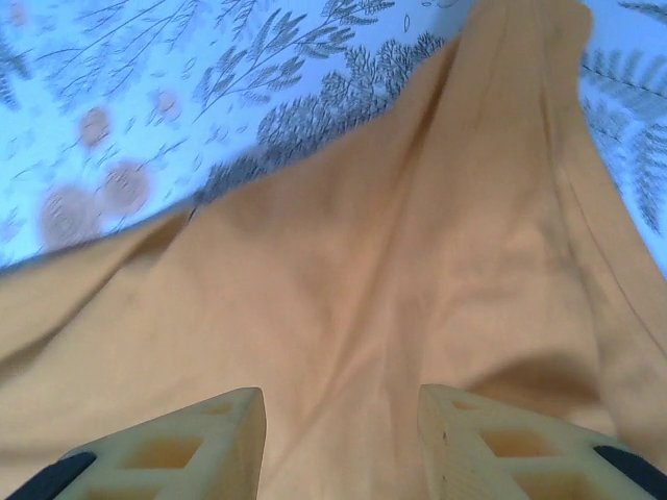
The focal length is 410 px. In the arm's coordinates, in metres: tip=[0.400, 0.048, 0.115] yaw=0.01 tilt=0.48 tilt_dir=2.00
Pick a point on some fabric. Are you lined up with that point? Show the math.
Fabric: at (456, 245)
Spot straight below the gripper: (380, 328)
Offset right in the image ~ 0.034 m
Offset up in the image ~ 0.036 m
Image right, in the arm's axes = (cos(yaw), sin(yaw)) = (cos(0.01), sin(0.01)) = (1.000, 0.010)
Image up, in the arm's axes = (-sin(yaw), cos(yaw)) = (-0.010, 1.000)
Move = offset right * image right + offset up * image up = 0.034 * (1.000, 0.010) + 0.036 * (-0.010, 1.000) = (0.034, 0.036) m
Target = tip + move = (0.400, 0.048) + (0.034, 0.036) = (0.434, 0.084) m
Distance to move = sqrt(0.034**2 + 0.036**2) = 0.050 m
Lined up (within 0.02 m)? 0.050 >= 0.02, so no
